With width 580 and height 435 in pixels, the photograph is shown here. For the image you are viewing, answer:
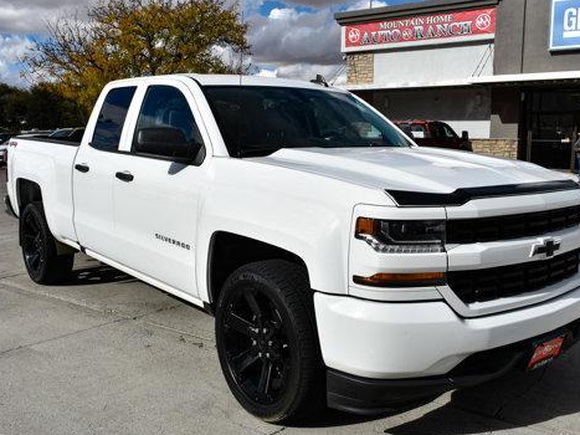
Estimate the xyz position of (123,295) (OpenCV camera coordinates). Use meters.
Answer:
(-1.50, 0.70, 5.77)

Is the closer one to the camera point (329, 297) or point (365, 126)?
point (329, 297)

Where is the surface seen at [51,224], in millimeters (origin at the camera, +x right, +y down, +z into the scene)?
(-2129, 61, 5728)

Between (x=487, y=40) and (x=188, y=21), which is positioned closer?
(x=487, y=40)

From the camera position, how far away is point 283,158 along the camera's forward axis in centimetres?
361

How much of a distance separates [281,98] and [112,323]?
2.19 meters

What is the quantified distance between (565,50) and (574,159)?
3795 millimetres

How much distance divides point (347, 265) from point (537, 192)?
3.56ft

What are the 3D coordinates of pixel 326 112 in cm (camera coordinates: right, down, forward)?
(25, -74, 455)

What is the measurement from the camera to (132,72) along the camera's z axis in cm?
3287

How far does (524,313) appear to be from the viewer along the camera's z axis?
9.97ft

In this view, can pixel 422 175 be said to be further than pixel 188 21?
No

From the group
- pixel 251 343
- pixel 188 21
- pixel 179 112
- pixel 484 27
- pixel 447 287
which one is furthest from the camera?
pixel 188 21

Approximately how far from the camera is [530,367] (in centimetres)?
313

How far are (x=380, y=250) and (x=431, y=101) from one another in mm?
24324

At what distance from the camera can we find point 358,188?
2844 mm

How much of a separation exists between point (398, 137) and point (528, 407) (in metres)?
2.07

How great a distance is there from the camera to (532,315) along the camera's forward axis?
10.0 ft

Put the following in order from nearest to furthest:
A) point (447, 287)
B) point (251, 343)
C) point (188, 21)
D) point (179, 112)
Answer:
1. point (447, 287)
2. point (251, 343)
3. point (179, 112)
4. point (188, 21)

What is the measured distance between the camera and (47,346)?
451cm

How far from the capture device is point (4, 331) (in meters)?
4.85

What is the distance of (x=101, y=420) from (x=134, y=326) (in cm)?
156

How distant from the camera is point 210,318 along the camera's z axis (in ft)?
17.0
